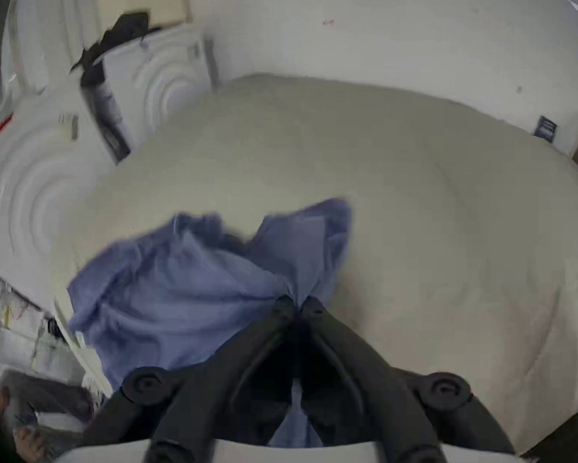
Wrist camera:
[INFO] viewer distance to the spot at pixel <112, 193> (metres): 0.399
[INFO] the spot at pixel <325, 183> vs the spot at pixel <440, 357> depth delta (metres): 0.170
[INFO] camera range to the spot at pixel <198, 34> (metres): 0.636
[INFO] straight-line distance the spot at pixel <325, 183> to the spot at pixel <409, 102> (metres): 0.573
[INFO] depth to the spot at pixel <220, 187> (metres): 0.365
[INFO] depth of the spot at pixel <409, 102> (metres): 0.580
